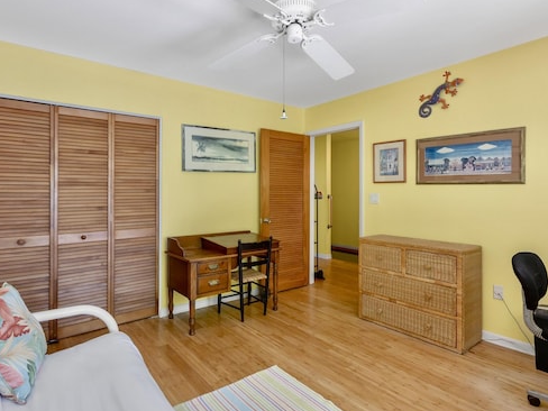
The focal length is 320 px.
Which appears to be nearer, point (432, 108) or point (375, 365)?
point (375, 365)

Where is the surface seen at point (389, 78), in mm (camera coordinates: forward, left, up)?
(3364, -1196, 1339)

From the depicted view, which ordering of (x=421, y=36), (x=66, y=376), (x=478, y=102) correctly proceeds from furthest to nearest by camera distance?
(x=478, y=102) → (x=421, y=36) → (x=66, y=376)

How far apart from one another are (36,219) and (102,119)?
106cm

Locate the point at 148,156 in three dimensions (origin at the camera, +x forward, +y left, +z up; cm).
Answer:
(321, 130, 50)

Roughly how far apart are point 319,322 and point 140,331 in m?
1.73

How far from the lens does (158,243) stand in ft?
10.8

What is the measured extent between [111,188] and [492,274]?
3545 millimetres

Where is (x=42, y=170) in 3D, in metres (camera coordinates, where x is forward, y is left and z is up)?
(2.63, 1.99, 0.30)

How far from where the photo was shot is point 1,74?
243cm

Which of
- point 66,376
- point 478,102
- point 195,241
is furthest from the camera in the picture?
point 195,241

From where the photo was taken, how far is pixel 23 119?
255 centimetres

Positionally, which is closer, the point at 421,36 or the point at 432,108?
the point at 421,36

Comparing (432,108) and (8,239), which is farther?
(432,108)

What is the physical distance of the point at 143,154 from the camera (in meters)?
3.17

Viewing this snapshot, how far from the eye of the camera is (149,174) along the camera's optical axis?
3220 millimetres

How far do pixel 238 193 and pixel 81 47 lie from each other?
2.13 m

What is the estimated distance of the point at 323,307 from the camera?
3.68 m

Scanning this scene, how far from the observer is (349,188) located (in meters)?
6.93

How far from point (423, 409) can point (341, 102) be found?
3.27 m

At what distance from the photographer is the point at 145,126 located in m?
3.17

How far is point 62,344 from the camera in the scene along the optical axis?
269 cm

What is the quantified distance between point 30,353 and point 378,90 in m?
3.74
